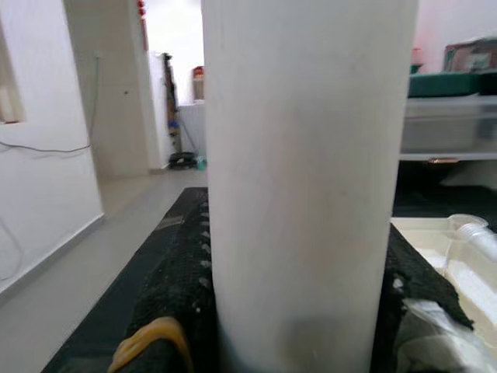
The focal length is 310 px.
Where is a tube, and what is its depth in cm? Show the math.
Location: (307, 179)
Edge pixels: (208, 186), (394, 186)
Span in pixels = 394 - 208 = 186 px
Real span ≈ 3.6 cm
Depth = focal length · real span / span in pixels = 310 · 3.6 / 186 = 6.0 cm
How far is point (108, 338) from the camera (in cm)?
33.8
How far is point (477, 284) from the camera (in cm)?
41.5
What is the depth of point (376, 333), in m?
0.06
